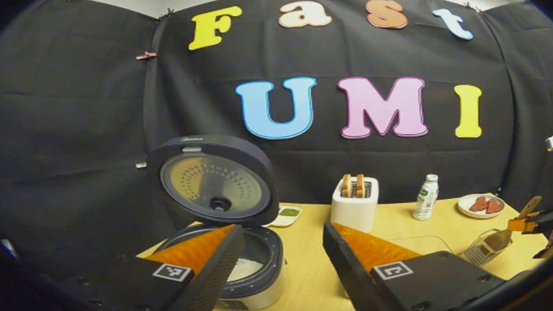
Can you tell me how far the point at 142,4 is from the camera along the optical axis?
85.3cm

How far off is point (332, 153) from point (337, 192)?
0.271 metres

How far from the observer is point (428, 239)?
0.447 m

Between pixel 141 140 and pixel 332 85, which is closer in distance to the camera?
pixel 332 85

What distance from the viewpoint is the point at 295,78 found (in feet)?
2.676

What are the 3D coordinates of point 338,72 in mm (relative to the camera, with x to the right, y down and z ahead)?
(250, -376, 776)

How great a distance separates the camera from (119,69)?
80.9cm

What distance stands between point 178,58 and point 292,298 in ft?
3.983

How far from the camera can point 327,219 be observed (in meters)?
0.714

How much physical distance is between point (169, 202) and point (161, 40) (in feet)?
3.676

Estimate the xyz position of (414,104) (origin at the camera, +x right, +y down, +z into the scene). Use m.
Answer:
(0.555, -0.225, 0.708)

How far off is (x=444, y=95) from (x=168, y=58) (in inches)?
53.27

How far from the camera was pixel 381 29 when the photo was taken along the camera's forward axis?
0.684 meters

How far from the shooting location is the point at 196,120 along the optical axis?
3.089 ft

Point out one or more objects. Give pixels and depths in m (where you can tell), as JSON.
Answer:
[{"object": "cooker", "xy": [247, 263]}, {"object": "wire holder", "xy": [480, 250]}, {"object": "desk", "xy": [315, 293], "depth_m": 0.352}]

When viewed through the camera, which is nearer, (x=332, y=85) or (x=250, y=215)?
(x=250, y=215)

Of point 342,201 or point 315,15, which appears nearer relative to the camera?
point 342,201

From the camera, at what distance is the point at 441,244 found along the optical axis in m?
0.409
